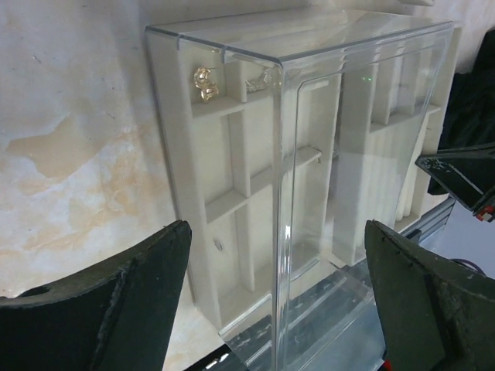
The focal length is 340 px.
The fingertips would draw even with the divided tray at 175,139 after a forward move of 6.3 cm.
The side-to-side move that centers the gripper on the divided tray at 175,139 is 5.8 cm left.
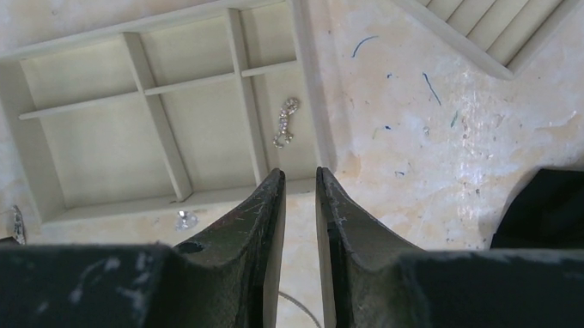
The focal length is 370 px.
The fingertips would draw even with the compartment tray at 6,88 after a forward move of 11.5 cm.
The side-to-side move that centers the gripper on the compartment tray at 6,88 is 22.0 cm left.
